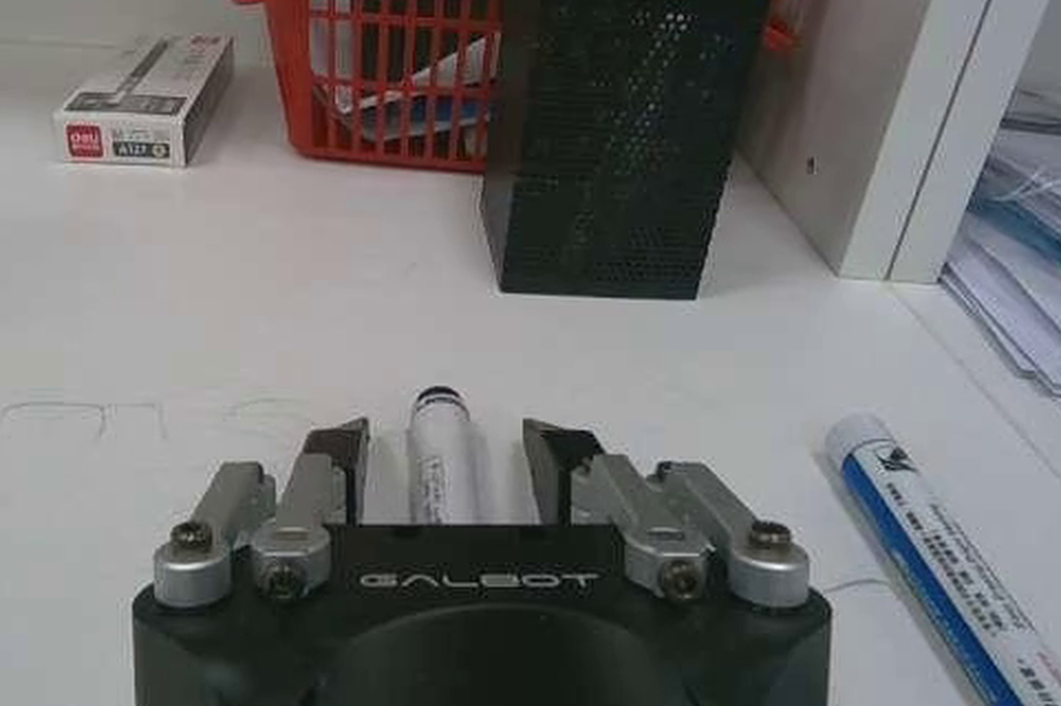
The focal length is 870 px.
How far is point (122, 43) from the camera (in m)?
0.543
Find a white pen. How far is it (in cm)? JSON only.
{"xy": [440, 426], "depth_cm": 21.8}
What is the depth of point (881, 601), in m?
0.195
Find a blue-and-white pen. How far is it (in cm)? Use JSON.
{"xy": [958, 601], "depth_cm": 18.0}
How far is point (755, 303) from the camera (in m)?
0.311
